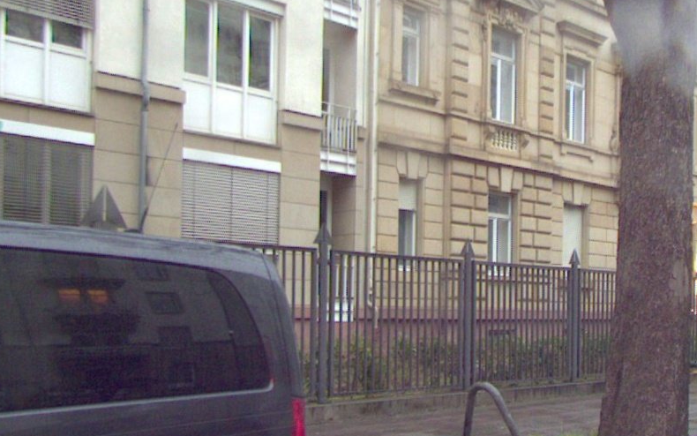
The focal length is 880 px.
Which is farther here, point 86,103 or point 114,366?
point 86,103

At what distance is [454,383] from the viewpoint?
38.0 feet

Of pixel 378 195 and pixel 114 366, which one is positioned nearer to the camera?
pixel 114 366

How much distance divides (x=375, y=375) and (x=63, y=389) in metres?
8.13

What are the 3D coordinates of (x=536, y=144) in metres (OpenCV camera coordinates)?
(4.84, -1.79, 22.34)

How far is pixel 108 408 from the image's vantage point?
3.12 metres

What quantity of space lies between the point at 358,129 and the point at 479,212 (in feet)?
12.8

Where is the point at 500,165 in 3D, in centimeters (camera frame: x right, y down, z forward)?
(373, -121, 2126)

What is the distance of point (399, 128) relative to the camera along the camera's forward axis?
19.4 metres

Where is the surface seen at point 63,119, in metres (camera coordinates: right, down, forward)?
(-4.48, -1.48, 14.48)

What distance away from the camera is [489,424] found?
385 inches

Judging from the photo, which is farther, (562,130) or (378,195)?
(562,130)

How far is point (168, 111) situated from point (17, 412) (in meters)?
13.2

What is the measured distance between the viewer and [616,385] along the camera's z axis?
23.4 ft

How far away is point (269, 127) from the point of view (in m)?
17.3

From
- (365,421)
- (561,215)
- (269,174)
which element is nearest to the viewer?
(365,421)

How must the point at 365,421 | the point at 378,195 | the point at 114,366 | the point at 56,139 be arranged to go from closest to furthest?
the point at 114,366, the point at 365,421, the point at 56,139, the point at 378,195

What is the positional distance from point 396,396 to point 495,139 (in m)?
11.8

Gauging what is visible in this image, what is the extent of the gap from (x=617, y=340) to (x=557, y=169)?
51.9ft

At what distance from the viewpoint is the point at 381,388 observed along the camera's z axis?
10.7 meters

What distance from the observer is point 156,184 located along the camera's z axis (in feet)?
50.7

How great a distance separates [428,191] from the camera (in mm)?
19844

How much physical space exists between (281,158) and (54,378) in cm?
1425
